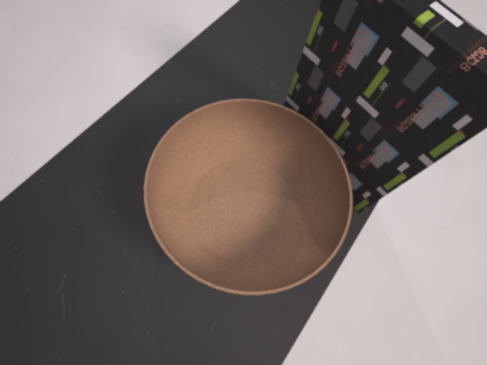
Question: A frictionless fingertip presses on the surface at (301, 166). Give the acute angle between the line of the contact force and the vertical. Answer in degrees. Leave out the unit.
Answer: 51

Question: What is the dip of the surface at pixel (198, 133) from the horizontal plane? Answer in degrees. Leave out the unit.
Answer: 70

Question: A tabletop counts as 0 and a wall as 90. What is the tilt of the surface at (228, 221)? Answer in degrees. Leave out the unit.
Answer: 0

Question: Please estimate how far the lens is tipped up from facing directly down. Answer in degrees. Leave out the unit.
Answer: 23

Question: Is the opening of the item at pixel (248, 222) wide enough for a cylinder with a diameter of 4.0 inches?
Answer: Yes

